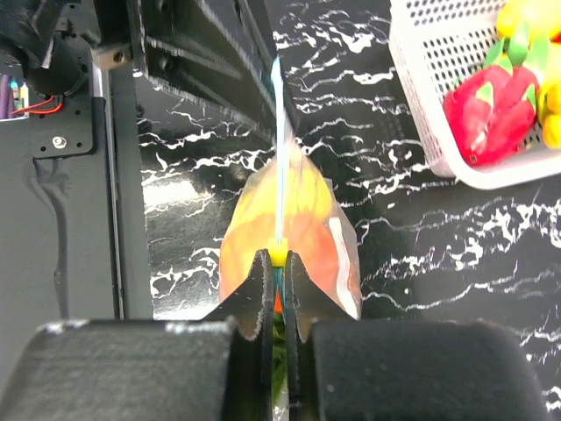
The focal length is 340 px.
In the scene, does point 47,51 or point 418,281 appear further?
point 418,281

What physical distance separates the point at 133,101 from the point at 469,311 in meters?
0.475

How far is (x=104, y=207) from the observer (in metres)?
0.391

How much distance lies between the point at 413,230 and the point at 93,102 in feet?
1.351

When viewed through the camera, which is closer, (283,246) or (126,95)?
(283,246)

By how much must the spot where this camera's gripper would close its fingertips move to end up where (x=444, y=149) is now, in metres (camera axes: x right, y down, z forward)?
(0.153, -0.080, 0.172)

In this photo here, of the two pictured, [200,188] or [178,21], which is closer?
[178,21]

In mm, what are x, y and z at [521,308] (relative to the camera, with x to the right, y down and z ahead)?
(284, 112, 406)

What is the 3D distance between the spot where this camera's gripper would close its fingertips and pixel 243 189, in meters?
0.264

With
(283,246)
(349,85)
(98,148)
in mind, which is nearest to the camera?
(283,246)

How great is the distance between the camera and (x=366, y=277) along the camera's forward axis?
0.399 m

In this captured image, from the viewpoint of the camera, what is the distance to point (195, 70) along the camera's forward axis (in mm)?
170

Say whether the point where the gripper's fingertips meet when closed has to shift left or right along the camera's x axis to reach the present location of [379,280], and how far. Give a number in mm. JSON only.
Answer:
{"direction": "right", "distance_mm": 113}

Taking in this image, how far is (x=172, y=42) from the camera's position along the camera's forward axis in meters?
0.160

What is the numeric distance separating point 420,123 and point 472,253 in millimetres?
169

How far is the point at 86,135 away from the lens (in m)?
0.394

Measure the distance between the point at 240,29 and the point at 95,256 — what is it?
33.0 cm

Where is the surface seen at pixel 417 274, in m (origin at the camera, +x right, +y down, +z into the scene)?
(0.158, 0.071, 0.404)

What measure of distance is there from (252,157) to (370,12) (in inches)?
10.17

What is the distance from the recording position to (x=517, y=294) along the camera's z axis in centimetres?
40.9

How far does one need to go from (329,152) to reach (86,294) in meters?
0.321

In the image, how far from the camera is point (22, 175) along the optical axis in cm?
38.8

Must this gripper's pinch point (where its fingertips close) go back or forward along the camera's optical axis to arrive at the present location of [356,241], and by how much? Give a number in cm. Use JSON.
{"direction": "forward", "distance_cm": 25.5}

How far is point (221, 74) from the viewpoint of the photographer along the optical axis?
160 millimetres

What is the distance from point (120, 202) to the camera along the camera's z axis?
15.57 inches

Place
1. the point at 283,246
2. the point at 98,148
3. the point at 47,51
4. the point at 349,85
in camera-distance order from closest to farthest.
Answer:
the point at 283,246 < the point at 47,51 < the point at 98,148 < the point at 349,85

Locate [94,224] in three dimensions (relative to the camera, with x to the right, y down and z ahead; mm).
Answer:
(-215, 12, 387)
